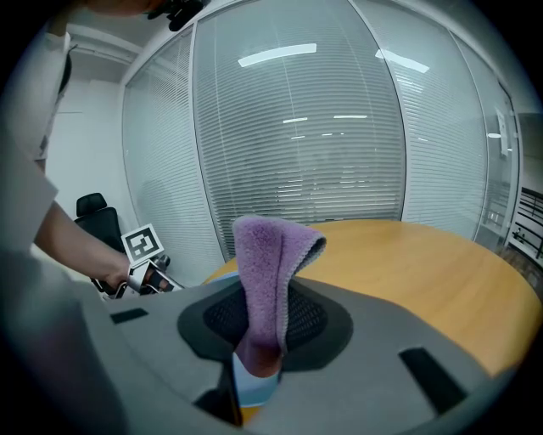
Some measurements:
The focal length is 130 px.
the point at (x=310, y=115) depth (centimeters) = 47.4
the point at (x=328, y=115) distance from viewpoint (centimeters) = 45.5
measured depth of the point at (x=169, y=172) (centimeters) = 74.4
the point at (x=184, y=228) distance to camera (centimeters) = 88.0
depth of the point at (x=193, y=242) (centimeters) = 90.5
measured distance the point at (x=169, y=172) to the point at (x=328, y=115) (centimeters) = 102.9
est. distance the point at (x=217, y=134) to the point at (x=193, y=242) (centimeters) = 78.9
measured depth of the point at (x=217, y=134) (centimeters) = 60.0
